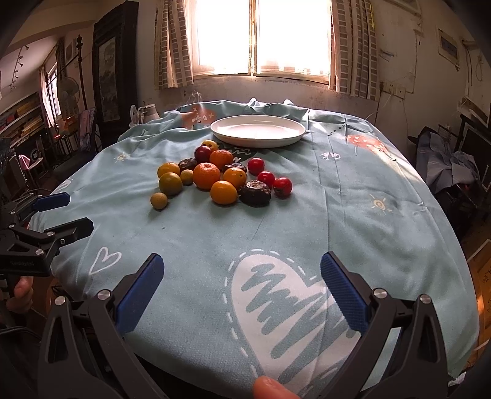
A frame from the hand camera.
Toward the white plate at (x=257, y=130), the small green fruit at (x=159, y=200) must move in the image in this vertical direction: up.
With the white plate at (x=257, y=130) as the reference, the small green fruit at (x=159, y=200) lies to the left in the picture.
the on-screen vertical direction for getting the dark wrinkled fruit at (x=255, y=193) to the white plate at (x=257, y=130) is up
From the yellow-green citrus at (x=170, y=183), the spot where the small green fruit at (x=159, y=200) is lies, in the camera's frame, 0.011 m left, 0.028 m down and 0.020 m back.
toward the white plate at (x=257, y=130), the camera-relative depth direction for the dark wrinkled fruit at (x=255, y=193): farther
For the small green fruit at (x=159, y=200) to get to the dark wrinkled fruit at (x=255, y=193), it must be dragged across the image to the right.
